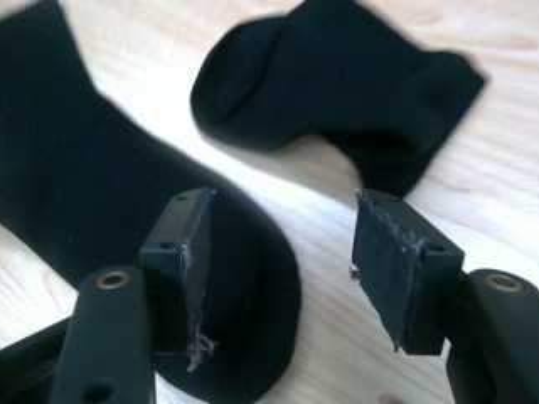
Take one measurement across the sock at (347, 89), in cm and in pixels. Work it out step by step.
Actual size ≈ 12.2 cm
Opposite edges: (214, 48), (455, 124)
Apparent size = √((455 - 214)² + (124 - 48)²) = 253 px
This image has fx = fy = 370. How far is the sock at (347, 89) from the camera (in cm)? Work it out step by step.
Depth = focal length · actual size / apparent size = 370 · 12.2 / 253 = 17.8 cm
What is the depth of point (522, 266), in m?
0.145
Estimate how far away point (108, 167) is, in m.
0.184
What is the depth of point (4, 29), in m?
0.235
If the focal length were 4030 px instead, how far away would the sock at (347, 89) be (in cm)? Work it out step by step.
Depth = focal length · actual size / apparent size = 4030 · 12.2 / 253 = 194.3 cm
